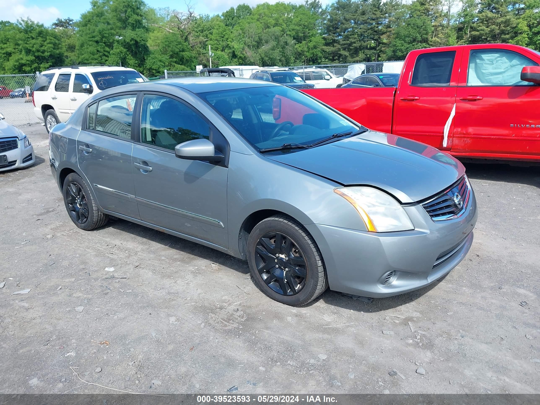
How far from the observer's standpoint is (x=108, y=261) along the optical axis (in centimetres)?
439

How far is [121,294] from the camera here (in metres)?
3.74

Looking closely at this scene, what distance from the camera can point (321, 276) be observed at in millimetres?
3125

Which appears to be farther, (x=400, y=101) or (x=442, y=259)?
(x=400, y=101)

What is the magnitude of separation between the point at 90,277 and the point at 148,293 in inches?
28.8

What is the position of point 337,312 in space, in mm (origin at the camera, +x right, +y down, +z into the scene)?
(521, 847, 3334)

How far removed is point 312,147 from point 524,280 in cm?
210

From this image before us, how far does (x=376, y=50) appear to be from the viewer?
7325 cm

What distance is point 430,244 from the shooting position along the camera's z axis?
2969 millimetres

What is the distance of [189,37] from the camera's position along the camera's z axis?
68.2m

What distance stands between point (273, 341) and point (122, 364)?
101cm

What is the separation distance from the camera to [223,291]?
370cm

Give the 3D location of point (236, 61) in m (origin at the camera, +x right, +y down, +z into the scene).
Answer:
(-5.57, -23.58, 72.62)

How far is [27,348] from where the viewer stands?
120 inches

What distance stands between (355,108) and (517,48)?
94.6 inches

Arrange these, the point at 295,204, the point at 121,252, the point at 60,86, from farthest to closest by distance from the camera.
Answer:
the point at 60,86
the point at 121,252
the point at 295,204

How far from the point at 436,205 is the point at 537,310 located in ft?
3.61

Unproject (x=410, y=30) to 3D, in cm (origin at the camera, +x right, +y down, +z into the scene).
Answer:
(2132, -2599, 6556)

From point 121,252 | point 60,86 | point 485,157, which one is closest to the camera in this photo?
point 121,252

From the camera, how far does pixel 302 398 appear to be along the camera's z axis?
98.2 inches

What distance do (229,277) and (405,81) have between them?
451cm

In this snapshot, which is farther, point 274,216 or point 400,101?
point 400,101

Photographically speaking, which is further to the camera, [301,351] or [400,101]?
[400,101]
